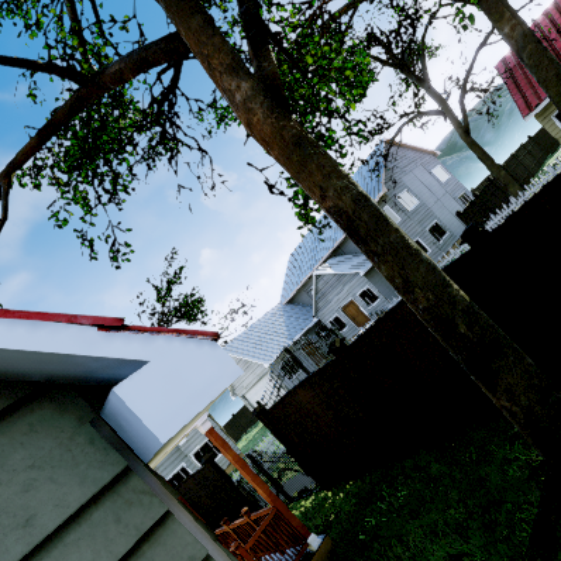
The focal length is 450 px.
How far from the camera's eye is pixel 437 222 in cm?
3119

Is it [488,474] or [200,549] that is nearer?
[200,549]

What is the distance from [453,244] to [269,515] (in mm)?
27177

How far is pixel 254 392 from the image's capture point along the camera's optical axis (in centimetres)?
3566

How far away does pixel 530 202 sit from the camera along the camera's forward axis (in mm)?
4953

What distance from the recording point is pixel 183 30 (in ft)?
16.6

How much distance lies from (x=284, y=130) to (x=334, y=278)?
27.7m

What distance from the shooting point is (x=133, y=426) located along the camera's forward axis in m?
1.90

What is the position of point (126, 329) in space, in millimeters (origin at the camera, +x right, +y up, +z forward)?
(-645, -213, 1995)

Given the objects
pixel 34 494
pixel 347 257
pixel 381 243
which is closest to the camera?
pixel 34 494

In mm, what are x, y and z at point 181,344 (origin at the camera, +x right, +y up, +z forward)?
(-434, -293, 2073)

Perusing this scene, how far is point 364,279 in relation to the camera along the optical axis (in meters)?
30.5

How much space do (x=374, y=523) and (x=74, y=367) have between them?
22.1 feet

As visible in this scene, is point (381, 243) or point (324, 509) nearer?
point (381, 243)

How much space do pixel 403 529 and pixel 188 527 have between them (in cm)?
533

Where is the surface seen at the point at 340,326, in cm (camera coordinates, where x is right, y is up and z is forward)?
(471, -353, 3379)

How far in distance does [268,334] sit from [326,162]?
3191cm

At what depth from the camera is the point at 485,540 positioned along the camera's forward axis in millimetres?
4574

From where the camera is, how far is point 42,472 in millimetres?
1832

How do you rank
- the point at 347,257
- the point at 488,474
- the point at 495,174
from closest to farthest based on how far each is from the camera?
the point at 488,474, the point at 495,174, the point at 347,257

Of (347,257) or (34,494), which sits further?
(347,257)

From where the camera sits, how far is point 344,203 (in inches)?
175

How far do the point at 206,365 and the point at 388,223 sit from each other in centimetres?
289
